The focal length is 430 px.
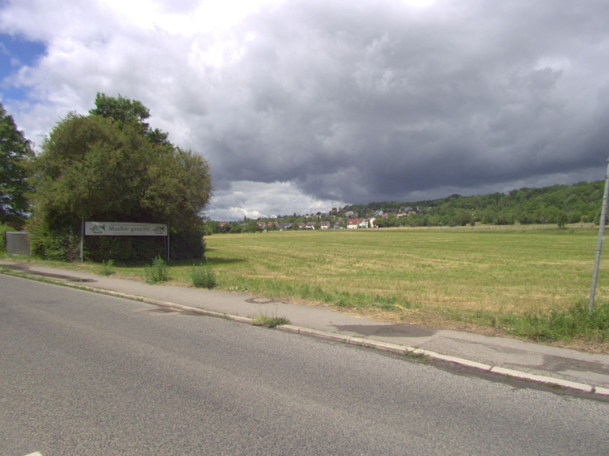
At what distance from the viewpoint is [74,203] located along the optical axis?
21.2 meters

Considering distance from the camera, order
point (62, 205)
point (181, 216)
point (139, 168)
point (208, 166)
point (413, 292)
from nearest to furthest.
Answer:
point (413, 292), point (62, 205), point (139, 168), point (181, 216), point (208, 166)

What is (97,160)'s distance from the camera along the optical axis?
68.1 feet

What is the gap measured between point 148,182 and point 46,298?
13978mm

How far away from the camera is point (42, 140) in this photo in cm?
2269

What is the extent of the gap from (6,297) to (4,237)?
25079 millimetres

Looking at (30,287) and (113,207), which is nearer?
(30,287)

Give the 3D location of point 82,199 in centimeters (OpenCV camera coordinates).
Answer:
(-1100, -136, 2092)

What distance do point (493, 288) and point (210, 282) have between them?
775cm

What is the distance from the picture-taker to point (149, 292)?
11.6m

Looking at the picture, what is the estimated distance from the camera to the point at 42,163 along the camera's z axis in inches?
897

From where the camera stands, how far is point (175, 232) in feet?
89.1

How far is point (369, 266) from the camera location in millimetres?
25077

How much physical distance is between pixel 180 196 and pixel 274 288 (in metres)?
14.5

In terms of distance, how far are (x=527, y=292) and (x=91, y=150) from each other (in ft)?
65.3

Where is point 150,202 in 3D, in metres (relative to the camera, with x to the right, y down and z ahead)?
(-8.53, -1.35, 23.36)

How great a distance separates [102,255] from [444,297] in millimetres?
19511

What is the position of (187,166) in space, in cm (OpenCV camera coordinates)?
(-722, -369, 2593)

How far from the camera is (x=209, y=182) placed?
2804cm

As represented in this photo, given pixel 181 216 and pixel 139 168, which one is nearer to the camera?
pixel 139 168

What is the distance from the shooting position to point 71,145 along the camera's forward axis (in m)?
22.1

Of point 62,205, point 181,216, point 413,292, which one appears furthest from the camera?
point 181,216

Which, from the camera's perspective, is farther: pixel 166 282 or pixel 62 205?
pixel 62 205
